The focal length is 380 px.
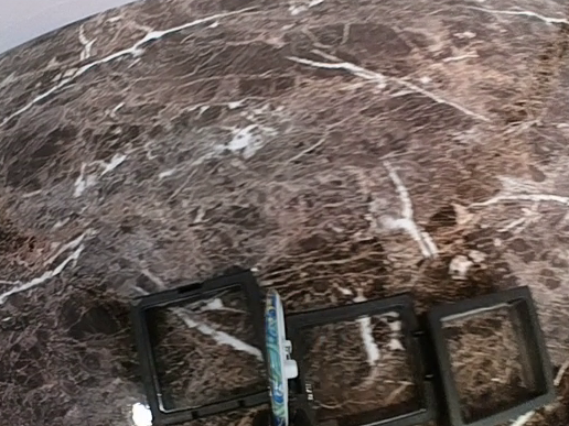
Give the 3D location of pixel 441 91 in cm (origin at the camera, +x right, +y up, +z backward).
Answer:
(12.8, 9.9, -28.0)

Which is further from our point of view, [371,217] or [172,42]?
[172,42]

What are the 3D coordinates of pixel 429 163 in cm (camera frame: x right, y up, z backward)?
(9.9, 3.4, -24.5)

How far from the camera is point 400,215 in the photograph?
0.741ft

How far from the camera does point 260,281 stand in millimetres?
205

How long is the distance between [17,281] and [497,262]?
30.8 cm

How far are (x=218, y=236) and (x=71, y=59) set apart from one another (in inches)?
9.71

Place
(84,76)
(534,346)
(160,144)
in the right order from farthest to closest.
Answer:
(84,76) → (160,144) → (534,346)

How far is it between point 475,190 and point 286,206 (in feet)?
0.426

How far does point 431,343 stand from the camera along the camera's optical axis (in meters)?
0.172

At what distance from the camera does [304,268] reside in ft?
0.686

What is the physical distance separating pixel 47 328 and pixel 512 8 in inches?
22.27

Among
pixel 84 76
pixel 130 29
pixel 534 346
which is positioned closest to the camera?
pixel 534 346

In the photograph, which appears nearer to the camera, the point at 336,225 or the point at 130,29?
the point at 336,225

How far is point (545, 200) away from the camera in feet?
0.766

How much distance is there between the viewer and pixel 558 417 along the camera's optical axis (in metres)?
0.163

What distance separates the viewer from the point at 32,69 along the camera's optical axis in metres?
0.301

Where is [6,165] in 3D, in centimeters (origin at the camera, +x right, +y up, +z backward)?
(-22.2, 4.1, -24.4)

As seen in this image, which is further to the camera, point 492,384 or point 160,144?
point 160,144

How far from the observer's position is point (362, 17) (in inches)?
12.94

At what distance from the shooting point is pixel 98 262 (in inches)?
8.19

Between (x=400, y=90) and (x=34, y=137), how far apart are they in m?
0.296

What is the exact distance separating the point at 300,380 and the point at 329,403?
0.065ft
